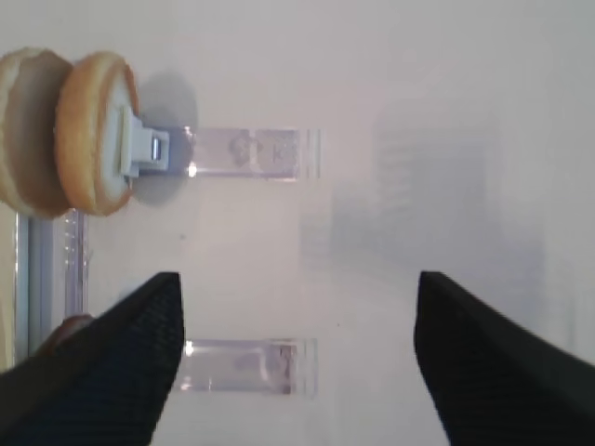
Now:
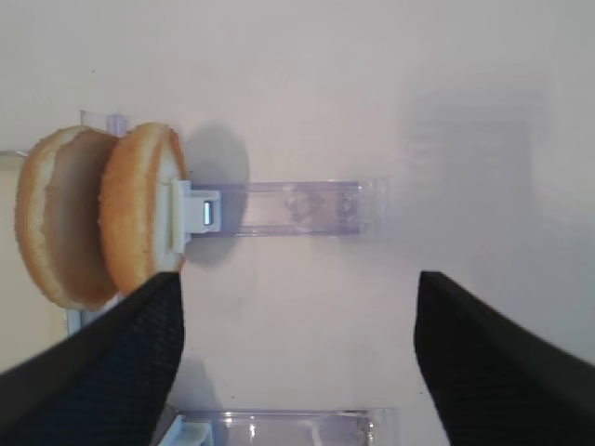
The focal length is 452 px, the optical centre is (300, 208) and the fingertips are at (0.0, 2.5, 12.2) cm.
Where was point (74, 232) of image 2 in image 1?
[31, 139]
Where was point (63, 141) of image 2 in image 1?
[28, 55]
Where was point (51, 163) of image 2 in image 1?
[16, 71]
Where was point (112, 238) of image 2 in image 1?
[64, 142]
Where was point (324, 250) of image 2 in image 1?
[263, 196]
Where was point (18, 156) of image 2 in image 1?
out of view
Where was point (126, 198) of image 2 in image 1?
[80, 105]
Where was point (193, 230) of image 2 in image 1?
[140, 156]
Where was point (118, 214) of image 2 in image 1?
[71, 119]
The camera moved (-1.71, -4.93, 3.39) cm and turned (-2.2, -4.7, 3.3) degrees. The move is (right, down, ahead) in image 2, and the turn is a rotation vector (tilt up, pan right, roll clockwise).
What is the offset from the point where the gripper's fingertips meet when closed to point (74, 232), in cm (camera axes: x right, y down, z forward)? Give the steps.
Match in image 1: (31, 139)
Lens distortion: small
With the camera's turn undone = (31, 139) rotated by (2.2, 4.7, -3.3) degrees = (74, 139)
Parallax in y = 139 - 232 = -93 px
Pixels from centre = 139 - 208 = -69 px
Depth = (focal length * move down - pixels from centre * move ahead) / parallax = (452 * (-4.93) - (-69) * 3.39) / (-93) = (-2228.36 - (-233.91)) / (-93) = -1994.45 / (-93) = 21.4 cm
Right of the camera ~ -10.6 cm
Down from the camera ~ 1.1 cm
Offset = (right, down, depth) - fingertips = (-10.6, 1.1, 21.4) - (0.0, 2.5, 12.2) = (-10.6, -1.4, 9.2) cm
Is that point where the fingertips would close? no
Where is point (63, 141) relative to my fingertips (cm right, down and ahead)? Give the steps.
Match in image 1: (28, 55)
Lens distortion: small
With the camera's turn undone = (28, 55) rotated by (2.2, 4.7, -3.3) degrees = (65, 57)
Parallax in y = 57 - 141 = -84 px
Pixels from centre = 57 - 208 = -151 px
Depth = (focal length * move down - pixels from centre * move ahead) / parallax = (452 * (-4.93) - (-151) * 3.39) / (-84) = (-2228.36 - (-511.89)) / (-84) = -1716.47 / (-84) = 20.4 cm
Right of the camera ~ -10.5 cm
Down from the camera ~ -3.0 cm
Offset = (right, down, depth) - fingertips = (-10.5, -3.0, 20.4) - (0.0, 2.5, 12.2) = (-10.5, -5.5, 8.2) cm
Is that point where the fingertips would close? no
